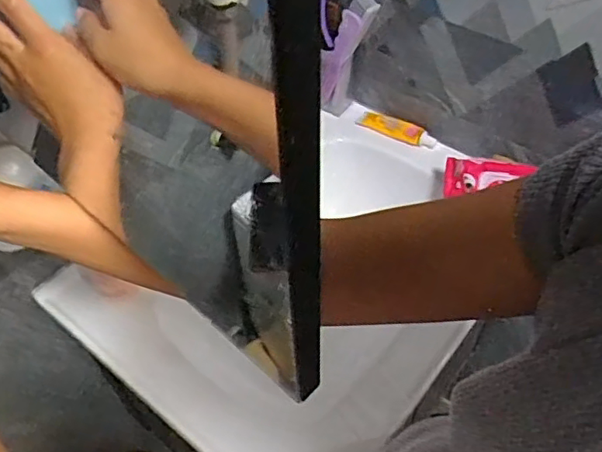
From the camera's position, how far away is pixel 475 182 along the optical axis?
788 mm

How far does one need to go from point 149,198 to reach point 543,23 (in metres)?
0.56

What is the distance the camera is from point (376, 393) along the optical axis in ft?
2.22

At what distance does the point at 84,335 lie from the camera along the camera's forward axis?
2.368ft

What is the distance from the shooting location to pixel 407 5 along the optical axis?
0.81 metres

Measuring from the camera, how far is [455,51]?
31.15 inches

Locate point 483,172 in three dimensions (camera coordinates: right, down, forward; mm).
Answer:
(245, -72, 781)

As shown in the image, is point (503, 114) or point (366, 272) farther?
point (503, 114)

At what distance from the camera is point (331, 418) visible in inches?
26.29

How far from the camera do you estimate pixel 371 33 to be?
882 millimetres

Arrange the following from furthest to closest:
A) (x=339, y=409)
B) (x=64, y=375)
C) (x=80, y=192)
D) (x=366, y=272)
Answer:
(x=64, y=375) → (x=339, y=409) → (x=80, y=192) → (x=366, y=272)

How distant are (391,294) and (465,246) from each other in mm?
60

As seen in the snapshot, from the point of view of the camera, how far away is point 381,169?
91.1cm

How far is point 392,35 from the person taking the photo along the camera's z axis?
2.813 ft

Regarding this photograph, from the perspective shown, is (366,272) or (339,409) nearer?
(366,272)

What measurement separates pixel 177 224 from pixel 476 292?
574 millimetres

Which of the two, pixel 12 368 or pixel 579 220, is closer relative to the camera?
pixel 579 220

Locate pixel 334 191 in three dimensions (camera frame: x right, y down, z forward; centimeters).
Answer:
(5.4, -5.5, 92.1)

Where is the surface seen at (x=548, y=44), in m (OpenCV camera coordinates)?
(0.302, -0.220, 0.710)

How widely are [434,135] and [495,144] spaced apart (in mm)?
96

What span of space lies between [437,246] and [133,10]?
27.2 centimetres

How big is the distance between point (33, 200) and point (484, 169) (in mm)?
581

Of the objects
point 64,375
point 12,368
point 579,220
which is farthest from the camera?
point 64,375
